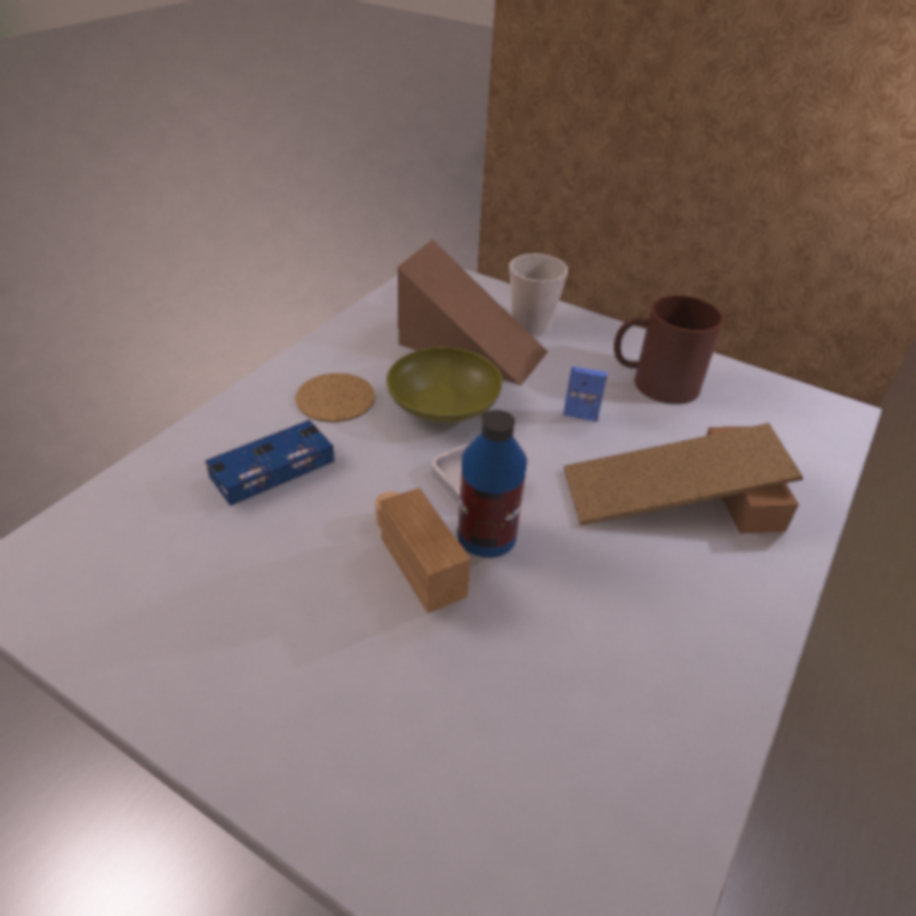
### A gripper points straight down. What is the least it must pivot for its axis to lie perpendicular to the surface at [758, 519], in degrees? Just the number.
90

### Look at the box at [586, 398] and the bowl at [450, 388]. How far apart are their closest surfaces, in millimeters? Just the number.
77

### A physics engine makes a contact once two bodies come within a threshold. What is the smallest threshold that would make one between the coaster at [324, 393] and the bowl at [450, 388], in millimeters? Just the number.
28

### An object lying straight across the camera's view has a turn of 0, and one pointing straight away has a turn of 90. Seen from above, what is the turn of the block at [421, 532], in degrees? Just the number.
61

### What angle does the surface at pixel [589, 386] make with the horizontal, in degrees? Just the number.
90

